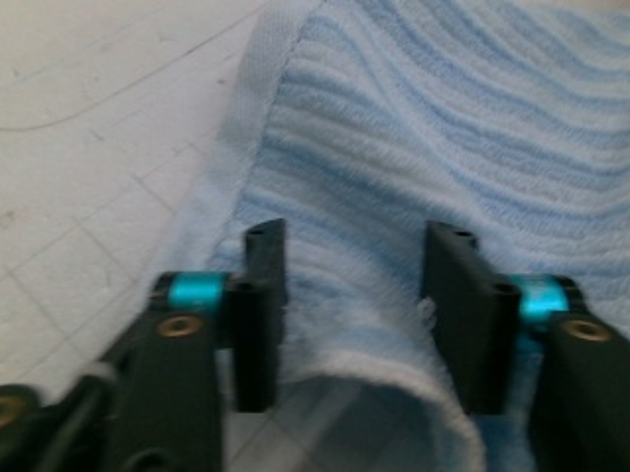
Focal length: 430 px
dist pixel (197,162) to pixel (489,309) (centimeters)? Roughly 8.7 centimeters
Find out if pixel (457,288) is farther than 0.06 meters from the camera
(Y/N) Y
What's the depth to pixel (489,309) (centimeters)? Roughly 7.2 centimeters
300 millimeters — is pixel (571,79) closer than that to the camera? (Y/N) Y
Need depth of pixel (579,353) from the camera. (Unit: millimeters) Roughly 64 millimeters
